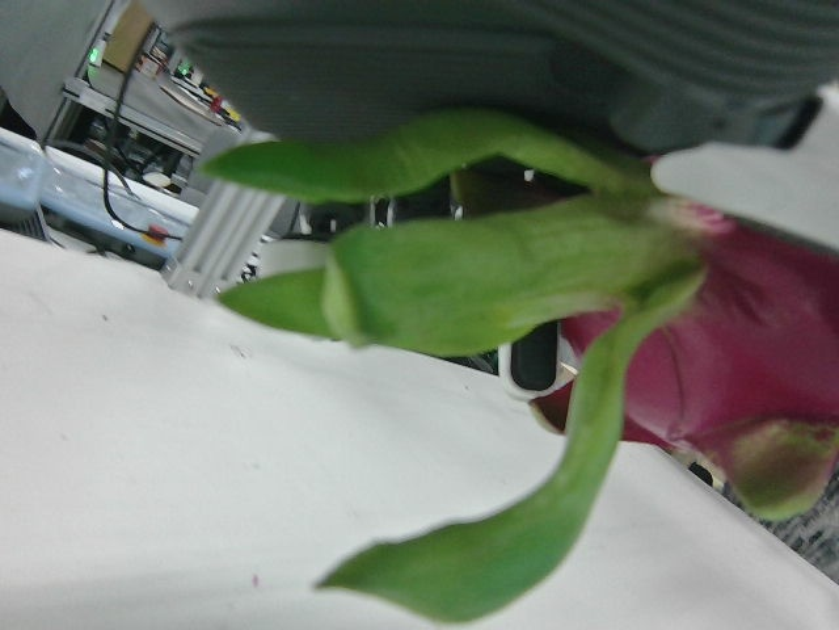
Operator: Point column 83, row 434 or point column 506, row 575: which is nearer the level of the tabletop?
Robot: point column 83, row 434
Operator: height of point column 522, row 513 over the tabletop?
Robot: 0.179 metres
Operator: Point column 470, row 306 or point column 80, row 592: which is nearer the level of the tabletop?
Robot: point column 80, row 592
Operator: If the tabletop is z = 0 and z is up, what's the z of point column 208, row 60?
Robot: 0.215 metres
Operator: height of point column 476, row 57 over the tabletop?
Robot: 0.234 metres
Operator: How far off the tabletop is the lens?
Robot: 0.216 metres
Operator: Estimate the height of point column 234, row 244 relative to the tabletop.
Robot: 0.064 metres
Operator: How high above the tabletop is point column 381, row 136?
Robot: 0.219 metres
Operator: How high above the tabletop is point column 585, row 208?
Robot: 0.228 metres
